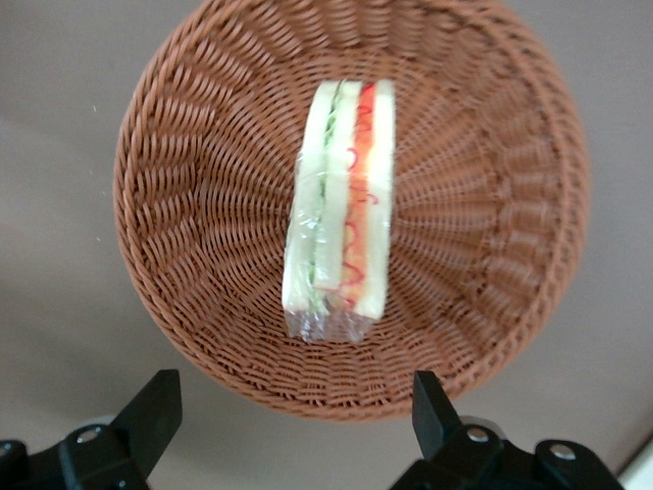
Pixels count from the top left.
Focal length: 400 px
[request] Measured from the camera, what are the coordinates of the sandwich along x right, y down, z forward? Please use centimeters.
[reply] (0.6, -1.8, 19.8)
